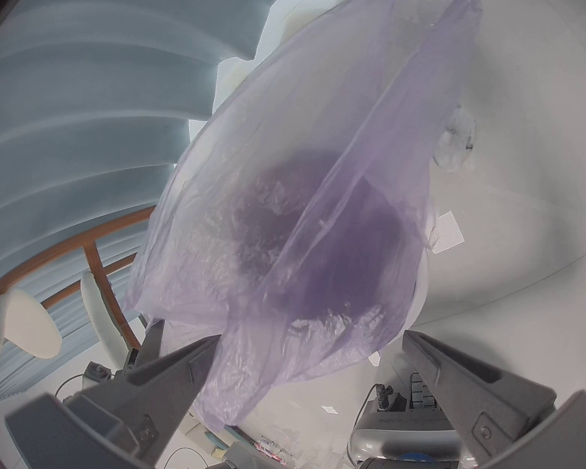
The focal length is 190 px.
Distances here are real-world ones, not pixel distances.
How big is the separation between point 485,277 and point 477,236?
8.9cm

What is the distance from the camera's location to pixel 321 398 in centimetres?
66.5

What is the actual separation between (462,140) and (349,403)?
90.2cm

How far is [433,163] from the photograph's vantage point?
27.4 centimetres

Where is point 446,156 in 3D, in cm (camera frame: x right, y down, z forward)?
(23.0, -12.4, 23.2)

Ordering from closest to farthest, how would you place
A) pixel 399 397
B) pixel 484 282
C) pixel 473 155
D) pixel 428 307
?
pixel 473 155
pixel 484 282
pixel 428 307
pixel 399 397

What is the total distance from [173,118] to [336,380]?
100.8 centimetres

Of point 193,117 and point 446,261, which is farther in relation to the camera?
point 193,117

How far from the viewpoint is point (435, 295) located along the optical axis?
1.070 feet

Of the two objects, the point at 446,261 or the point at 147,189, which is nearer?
the point at 446,261

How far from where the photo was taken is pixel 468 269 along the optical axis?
0.277 metres

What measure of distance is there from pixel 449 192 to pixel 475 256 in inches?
5.23

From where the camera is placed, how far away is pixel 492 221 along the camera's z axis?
235mm

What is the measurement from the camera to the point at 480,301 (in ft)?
0.889

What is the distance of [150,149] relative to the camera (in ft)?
1.478

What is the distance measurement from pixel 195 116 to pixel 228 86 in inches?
4.73

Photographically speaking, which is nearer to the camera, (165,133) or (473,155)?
(473,155)

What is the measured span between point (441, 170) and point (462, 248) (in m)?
0.150

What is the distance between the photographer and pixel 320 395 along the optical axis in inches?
26.08

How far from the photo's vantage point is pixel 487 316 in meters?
0.265

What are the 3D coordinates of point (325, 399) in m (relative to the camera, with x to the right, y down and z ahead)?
(0.120, 0.699, 0.652)

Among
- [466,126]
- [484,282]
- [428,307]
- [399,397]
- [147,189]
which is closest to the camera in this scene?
[466,126]

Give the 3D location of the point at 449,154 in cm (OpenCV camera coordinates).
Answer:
(23.1, -12.5, 22.3)
